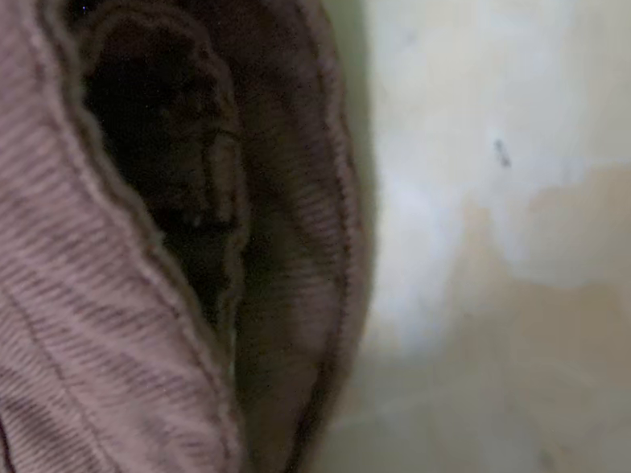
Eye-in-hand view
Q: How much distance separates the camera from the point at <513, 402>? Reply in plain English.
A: Around 7.4 cm.
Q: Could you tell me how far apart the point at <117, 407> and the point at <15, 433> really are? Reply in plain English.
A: It's about 2.9 cm.
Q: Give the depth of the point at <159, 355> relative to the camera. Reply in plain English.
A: Estimated at 7.0 cm.
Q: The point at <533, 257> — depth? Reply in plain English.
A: About 7.0 cm.
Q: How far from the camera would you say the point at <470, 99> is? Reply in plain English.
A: The camera is 7.1 cm from the point at <470, 99>.
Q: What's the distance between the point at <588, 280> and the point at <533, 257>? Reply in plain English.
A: Estimated: 0.6 cm.
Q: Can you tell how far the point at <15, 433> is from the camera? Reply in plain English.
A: It's about 8.8 cm away.
